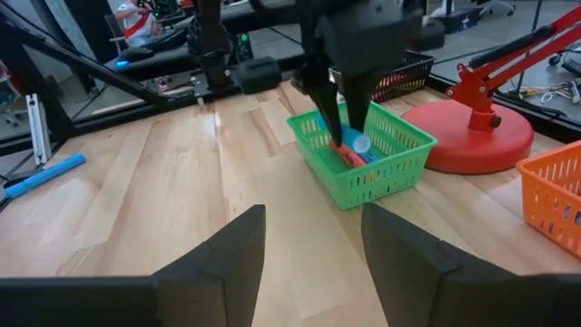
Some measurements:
Question: Operator check: the orange bin at pixel x=549, y=171 left or right of TCP?
Answer: right

